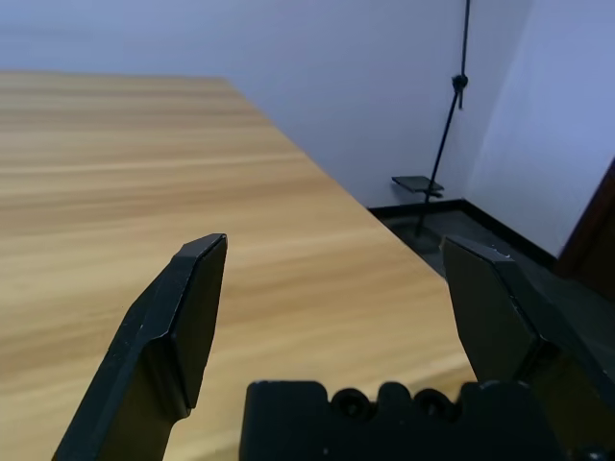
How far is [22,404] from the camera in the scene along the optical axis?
19.8 cm

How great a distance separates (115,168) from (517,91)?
6.012 ft

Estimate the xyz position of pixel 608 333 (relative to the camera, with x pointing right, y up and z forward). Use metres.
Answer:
(1.171, -0.397, 1.427)

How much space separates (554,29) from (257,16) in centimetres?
124.1

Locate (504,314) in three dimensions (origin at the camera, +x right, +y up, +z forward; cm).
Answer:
(4.9, -2.1, 9.1)

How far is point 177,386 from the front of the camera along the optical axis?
8.6cm

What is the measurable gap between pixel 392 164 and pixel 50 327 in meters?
1.69

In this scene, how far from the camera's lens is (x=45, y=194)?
0.41 metres

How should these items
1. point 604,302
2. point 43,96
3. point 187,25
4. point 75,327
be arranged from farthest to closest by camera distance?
point 604,302 → point 187,25 → point 43,96 → point 75,327

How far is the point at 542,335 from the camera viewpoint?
3.11 inches

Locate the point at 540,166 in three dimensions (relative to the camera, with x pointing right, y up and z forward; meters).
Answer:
(1.080, 0.286, 1.696)

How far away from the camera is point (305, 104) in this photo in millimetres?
1460

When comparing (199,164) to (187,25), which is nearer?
(199,164)

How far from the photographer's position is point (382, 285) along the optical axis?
312 mm

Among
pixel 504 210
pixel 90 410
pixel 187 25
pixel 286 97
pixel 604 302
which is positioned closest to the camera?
pixel 90 410

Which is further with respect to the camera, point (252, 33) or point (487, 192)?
point (487, 192)

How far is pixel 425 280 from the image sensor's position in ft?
1.06

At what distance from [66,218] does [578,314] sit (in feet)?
5.92

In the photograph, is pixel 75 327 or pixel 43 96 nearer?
pixel 75 327

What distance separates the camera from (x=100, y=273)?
0.30 metres

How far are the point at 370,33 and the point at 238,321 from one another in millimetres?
1441

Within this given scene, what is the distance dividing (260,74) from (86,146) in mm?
921

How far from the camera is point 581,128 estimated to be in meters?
1.53
